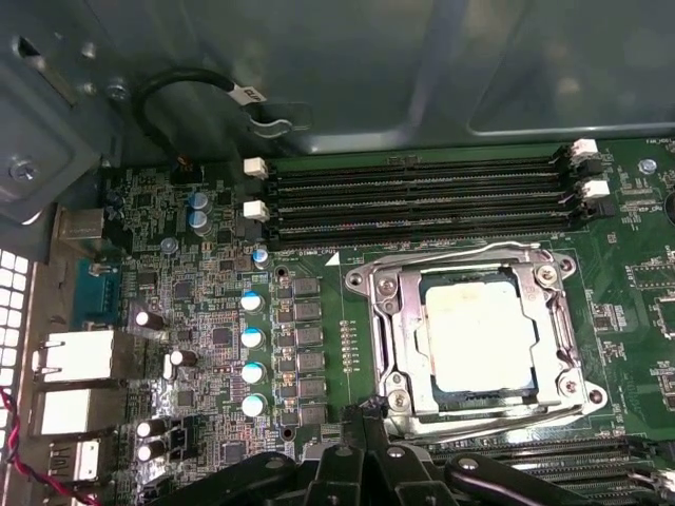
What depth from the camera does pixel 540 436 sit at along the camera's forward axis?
0.543 ft

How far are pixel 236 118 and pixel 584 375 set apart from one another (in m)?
0.18

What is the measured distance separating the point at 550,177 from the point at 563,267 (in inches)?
1.67

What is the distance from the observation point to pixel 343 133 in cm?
19.5

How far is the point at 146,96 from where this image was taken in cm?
14.7

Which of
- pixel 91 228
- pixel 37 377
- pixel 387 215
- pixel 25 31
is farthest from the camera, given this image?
pixel 387 215

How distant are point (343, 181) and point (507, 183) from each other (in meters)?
0.08

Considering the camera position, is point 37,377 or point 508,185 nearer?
point 37,377

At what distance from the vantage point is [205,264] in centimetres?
18.6

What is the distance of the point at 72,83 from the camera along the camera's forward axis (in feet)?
0.42

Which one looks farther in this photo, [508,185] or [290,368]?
[508,185]

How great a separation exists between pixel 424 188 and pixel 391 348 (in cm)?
7.5

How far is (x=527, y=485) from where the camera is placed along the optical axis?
9.5 cm

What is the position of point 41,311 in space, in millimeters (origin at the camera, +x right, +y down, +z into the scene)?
(-106, 19, 149)

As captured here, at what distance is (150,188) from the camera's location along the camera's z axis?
7.74 inches

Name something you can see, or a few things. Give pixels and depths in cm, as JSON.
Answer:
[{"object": "cpu", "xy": [478, 334], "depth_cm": 17.0}]

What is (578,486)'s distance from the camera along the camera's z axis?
15.9 centimetres

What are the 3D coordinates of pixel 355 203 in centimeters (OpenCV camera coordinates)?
(0.9, -2.5, 19.3)
